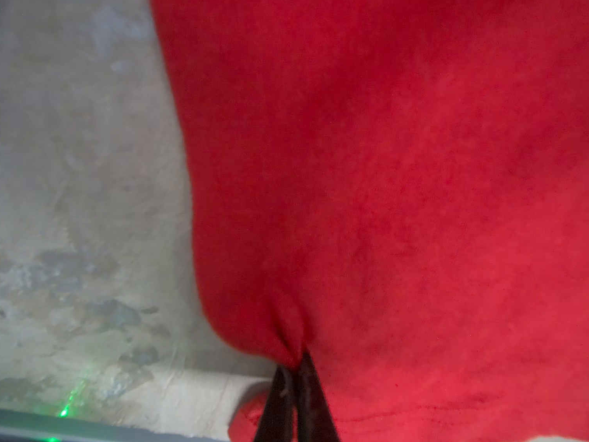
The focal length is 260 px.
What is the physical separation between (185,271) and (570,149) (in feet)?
0.351

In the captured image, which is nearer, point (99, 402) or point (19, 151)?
point (19, 151)

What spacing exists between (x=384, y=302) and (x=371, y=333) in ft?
0.041

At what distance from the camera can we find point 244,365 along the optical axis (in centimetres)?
9.3

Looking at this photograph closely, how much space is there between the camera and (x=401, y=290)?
0.265 ft

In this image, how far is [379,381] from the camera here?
0.094 m

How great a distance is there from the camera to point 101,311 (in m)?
0.083

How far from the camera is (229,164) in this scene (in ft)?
0.215

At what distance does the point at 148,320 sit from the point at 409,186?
87 mm

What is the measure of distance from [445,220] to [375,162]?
0.026 metres

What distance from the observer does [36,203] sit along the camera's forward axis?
0.225ft

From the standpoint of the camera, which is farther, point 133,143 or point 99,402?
point 99,402

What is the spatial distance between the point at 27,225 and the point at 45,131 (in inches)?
1.06

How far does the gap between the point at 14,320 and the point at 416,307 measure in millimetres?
129

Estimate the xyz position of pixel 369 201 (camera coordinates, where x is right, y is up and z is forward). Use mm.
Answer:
(20, 5, 70)

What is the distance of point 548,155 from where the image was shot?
0.066 m

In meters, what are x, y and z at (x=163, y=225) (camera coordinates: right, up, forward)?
(-0.036, -0.001, 0.071)

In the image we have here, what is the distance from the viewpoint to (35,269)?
0.077 metres

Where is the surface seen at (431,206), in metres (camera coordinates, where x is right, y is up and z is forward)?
(0.037, 0.004, 0.070)

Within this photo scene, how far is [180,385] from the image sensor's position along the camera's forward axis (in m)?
0.097
